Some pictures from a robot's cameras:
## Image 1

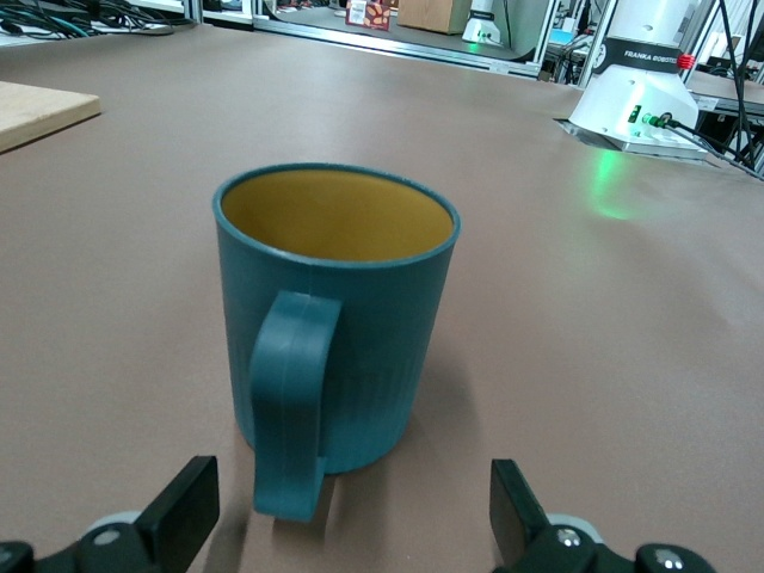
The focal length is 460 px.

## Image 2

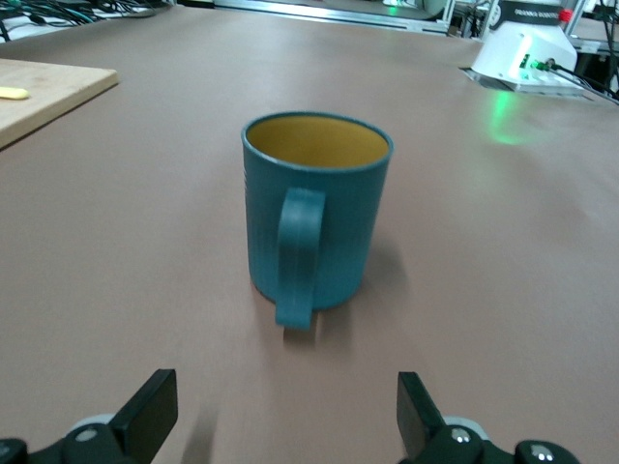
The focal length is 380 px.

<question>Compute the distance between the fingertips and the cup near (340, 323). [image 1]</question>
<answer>6.3 cm</answer>
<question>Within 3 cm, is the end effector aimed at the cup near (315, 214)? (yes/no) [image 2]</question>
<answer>no</answer>
